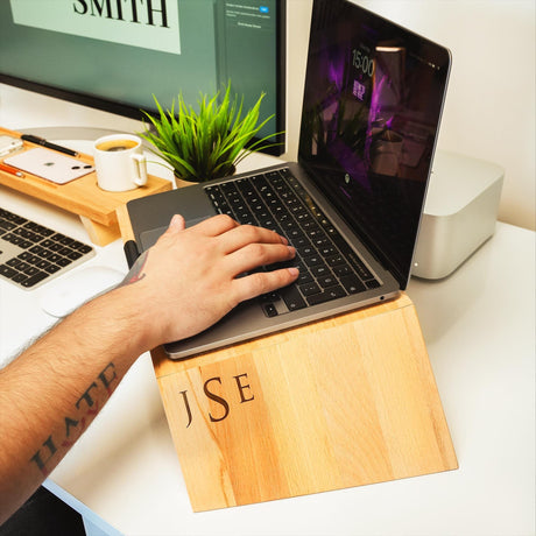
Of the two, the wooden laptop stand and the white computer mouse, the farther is the white computer mouse.
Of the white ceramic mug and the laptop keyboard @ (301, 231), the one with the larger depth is the white ceramic mug.
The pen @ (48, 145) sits 1.181 m from the camera.
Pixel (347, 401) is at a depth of 0.742 m.
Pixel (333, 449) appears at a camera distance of 0.744 m.
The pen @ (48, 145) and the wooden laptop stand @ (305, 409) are 0.627 m apart.
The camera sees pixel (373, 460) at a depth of 0.750 m.
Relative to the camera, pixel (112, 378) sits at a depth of 0.735 m.
